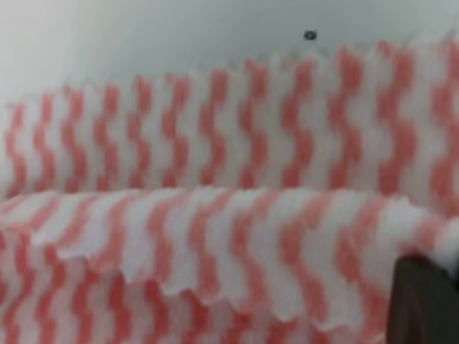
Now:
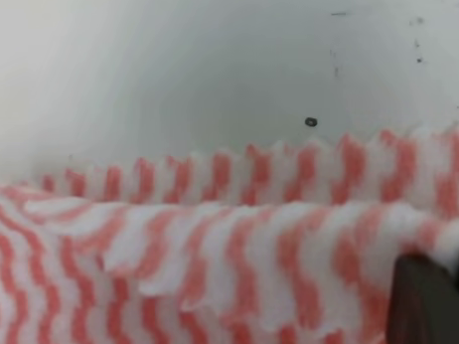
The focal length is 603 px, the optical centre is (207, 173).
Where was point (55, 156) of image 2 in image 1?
[51, 75]
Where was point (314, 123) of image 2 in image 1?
[313, 36]
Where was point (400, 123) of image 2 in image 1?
[398, 33]
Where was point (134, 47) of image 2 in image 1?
out of view
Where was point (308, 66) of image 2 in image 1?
out of view
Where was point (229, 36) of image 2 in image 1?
out of view
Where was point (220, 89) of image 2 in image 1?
[217, 3]
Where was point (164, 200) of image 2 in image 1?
[160, 115]
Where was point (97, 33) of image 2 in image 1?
out of view
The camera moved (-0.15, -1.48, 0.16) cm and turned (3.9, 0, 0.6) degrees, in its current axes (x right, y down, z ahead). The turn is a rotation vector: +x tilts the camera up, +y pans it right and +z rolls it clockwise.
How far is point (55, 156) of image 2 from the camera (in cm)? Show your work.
Match in image 1: (51, 75)
Lens distortion: small
With the camera's turn undone = (51, 75) rotated by (-3.9, 0, -0.6) degrees = (52, 118)
Parallax in y = 118 - 156 = -38 px
Pixels from centre = 118 - 173 = -55 px
Depth = (focal length * move down - pixels from centre * move ahead) / parallax = (603 * (-1.48) - (-55) * 0.16) / (-38) = (-892.44 - (-8.8)) / (-38) = -883.64 / (-38) = 23.3 cm
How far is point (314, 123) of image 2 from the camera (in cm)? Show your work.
Match in image 1: (313, 36)
Lens distortion: small
With the camera's turn undone = (313, 36) rotated by (-3.9, 0, -0.6) degrees = (310, 77)
Parallax in y = 77 - 123 = -46 px
Pixels from centre = 77 - 173 = -96 px
Depth = (focal length * move down - pixels from centre * move ahead) / parallax = (603 * (-1.48) - (-96) * 0.16) / (-46) = (-892.44 - (-15.36)) / (-46) = -877.08 / (-46) = 19.1 cm
